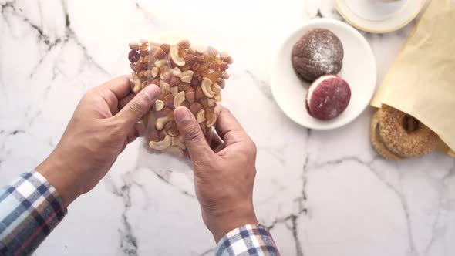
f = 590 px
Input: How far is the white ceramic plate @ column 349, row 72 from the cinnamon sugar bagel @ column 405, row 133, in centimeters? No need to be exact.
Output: 14
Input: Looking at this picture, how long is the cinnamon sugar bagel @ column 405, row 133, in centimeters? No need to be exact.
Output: 11
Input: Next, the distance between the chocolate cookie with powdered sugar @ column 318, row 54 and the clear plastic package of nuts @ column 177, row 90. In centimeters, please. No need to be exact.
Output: 30
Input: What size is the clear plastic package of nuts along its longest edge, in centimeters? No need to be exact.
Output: 18
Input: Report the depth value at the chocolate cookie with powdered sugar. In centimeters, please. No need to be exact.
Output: 101
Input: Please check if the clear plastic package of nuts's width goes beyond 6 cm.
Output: Yes.
